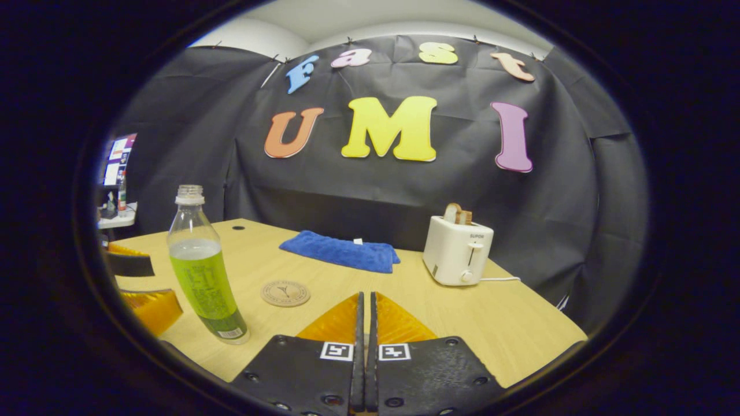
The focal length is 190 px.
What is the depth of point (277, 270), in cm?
38.7
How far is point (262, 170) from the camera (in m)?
0.918
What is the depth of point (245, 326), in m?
0.161
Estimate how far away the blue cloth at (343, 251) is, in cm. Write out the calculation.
True size ≈ 36.3 cm
Endpoints: (284, 242), (400, 261)
Size in pixels = √((400 − 284)² + (261 − 242)²) = 118 px
Distance = focal length × true size ÷ size in pixels = 190 × 36.3 ÷ 118 = 58.4 cm
